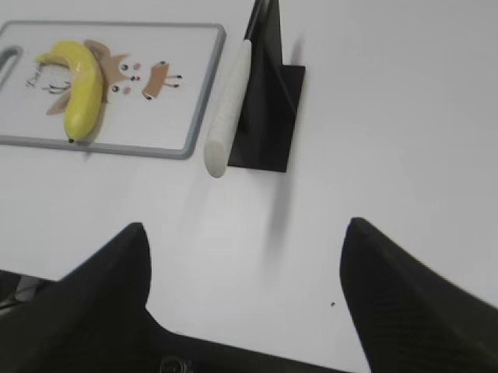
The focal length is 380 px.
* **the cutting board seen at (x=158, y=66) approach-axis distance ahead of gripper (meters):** 0.428
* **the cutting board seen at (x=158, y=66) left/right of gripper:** left
